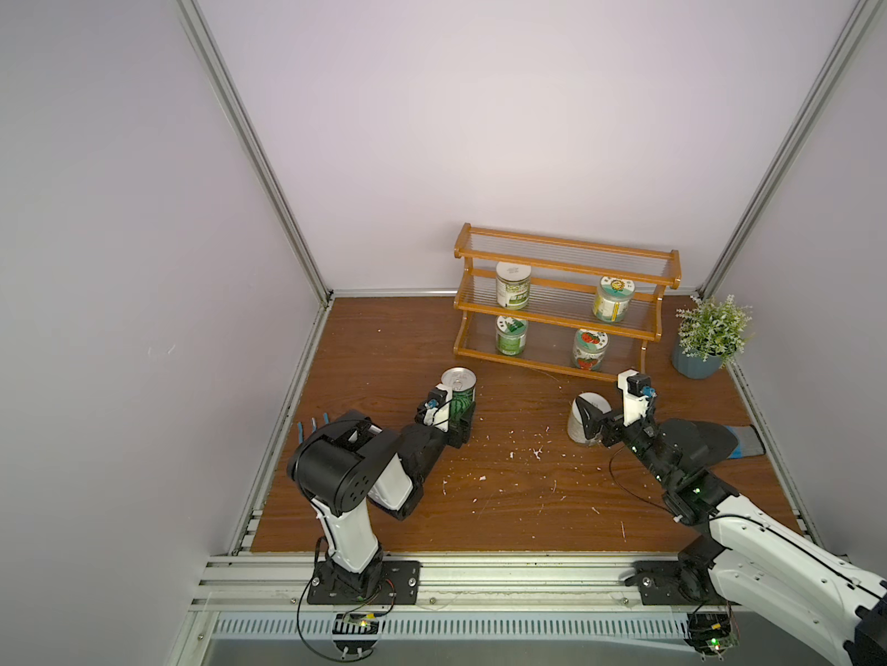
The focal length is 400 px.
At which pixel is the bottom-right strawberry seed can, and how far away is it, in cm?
(588, 354), 98.5 cm
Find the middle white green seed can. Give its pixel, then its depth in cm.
(513, 279), 91.9 cm
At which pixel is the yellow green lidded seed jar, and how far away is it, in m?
(614, 298), 0.906 m
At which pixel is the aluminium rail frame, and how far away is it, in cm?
(463, 596), 74.0 cm
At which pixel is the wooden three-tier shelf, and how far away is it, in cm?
(567, 307), 99.0 cm
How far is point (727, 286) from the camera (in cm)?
119.4
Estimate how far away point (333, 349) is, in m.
1.118
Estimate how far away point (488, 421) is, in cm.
96.3
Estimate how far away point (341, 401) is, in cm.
101.4
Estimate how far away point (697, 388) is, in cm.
102.4
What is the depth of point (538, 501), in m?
0.846
